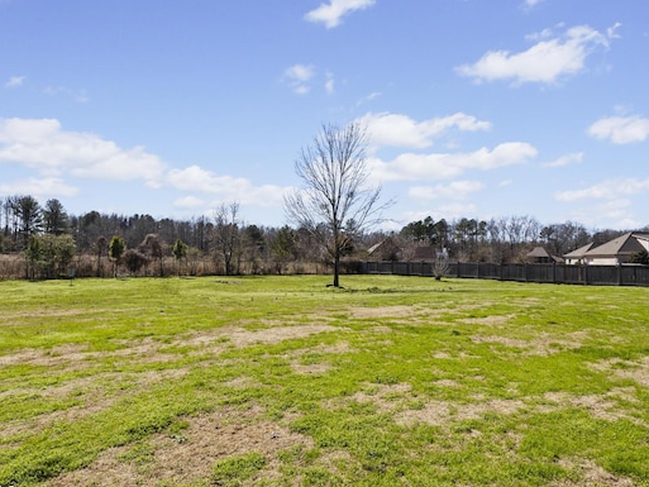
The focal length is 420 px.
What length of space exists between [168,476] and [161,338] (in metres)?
5.29

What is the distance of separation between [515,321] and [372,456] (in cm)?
779

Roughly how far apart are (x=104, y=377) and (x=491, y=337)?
6959mm

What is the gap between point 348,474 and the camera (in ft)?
10.5

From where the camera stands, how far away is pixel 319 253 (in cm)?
3894

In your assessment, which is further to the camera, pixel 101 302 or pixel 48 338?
pixel 101 302

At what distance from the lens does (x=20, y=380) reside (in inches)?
212

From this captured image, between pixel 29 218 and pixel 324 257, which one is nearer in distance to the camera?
pixel 324 257

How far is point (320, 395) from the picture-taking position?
16.2 ft

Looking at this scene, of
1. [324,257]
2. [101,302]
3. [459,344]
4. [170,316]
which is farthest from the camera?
[324,257]

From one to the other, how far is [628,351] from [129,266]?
34.5 m

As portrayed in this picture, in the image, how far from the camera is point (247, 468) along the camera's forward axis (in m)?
3.28

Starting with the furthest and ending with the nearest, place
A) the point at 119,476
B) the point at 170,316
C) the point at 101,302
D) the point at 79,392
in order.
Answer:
1. the point at 101,302
2. the point at 170,316
3. the point at 79,392
4. the point at 119,476

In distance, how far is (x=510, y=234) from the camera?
234 ft

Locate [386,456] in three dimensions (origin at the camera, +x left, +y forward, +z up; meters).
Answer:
(-0.52, 3.52, -1.79)

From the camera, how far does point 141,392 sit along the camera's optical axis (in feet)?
16.1

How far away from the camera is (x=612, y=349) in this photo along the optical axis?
7532mm

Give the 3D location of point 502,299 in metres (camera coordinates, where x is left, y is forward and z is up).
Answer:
(-6.58, 15.66, -2.08)

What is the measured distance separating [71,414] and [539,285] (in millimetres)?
26956

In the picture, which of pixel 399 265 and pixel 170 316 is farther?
pixel 399 265

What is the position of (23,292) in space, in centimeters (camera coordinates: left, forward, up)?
(1320, 1781, -218)

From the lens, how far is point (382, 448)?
3.64 meters

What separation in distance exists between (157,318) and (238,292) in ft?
28.2
